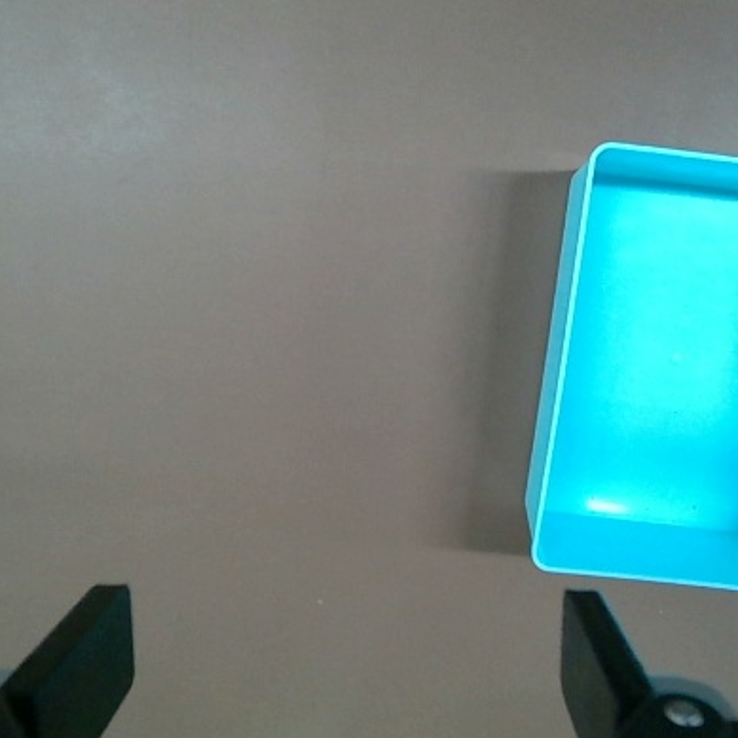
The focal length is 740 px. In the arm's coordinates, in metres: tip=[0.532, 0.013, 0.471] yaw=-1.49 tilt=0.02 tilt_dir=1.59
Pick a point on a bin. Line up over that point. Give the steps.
Bin: at (560, 355)
Spot straight below the gripper: (397, 344)
Gap right in the picture: about 0.124 m
Gap up in the picture: about 0.000 m
Picture right, in the arm's axes = (cos(yaw), sin(yaw)) = (cos(-1.49), sin(-1.49)) = (0.081, -0.997)
Picture up, in the arm's axes = (-sin(yaw), cos(yaw)) = (0.997, 0.081)
Move = gap right * picture right + gap up * picture up = 0.124 * (0.081, -0.997) + 0.000 * (0.997, 0.081) = (0.010, -0.124) m
New position = tip + move = (0.532, 0.013) + (0.010, -0.124) = (0.542, -0.111) m
Distance to move = sqrt(0.010^2 + (-0.124)^2) = 0.124 m
Already lined up (within 0.02 m)? 0.124 >= 0.02, so no
